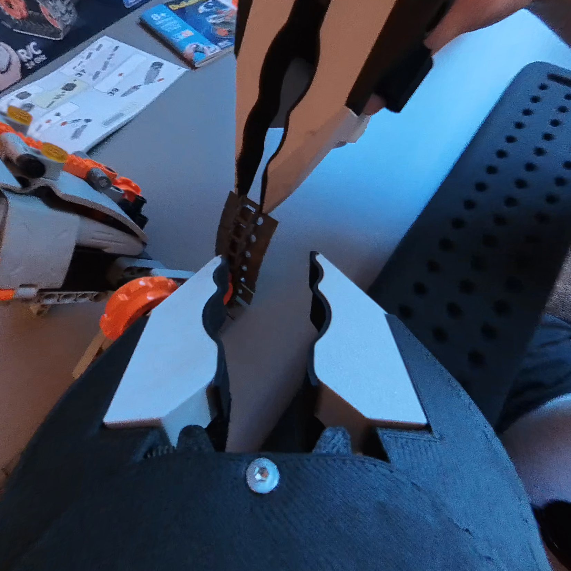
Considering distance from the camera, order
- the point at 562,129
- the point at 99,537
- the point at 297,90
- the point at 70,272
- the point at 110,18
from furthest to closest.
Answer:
the point at 110,18
the point at 562,129
the point at 297,90
the point at 70,272
the point at 99,537

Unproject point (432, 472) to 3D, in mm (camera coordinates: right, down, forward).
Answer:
(28, 36, 56)

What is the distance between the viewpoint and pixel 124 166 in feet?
0.81

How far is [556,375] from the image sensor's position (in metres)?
0.28

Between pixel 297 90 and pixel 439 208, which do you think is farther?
pixel 439 208

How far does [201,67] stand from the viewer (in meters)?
0.30

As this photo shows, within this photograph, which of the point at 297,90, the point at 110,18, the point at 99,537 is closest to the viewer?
the point at 99,537

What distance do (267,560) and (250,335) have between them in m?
0.16

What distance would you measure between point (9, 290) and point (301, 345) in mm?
156

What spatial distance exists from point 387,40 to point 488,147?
0.644 ft

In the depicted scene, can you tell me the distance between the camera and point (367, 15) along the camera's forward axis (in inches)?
4.04

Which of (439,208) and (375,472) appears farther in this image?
(439,208)

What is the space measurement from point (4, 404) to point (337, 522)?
0.771 feet

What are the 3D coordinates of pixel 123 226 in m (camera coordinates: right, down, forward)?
(-0.083, -0.030, 0.137)

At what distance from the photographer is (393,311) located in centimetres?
18.7

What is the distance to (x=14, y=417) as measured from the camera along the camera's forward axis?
171 millimetres

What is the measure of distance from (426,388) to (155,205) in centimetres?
23.9

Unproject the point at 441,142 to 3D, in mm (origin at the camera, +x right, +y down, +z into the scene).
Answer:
(147, -136, 271)

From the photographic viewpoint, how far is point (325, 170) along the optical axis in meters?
0.25

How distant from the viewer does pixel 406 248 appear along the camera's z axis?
0.21 meters

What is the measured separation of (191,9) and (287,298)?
39.6 cm

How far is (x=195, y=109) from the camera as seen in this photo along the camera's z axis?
278 mm

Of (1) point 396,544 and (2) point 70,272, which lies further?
(2) point 70,272
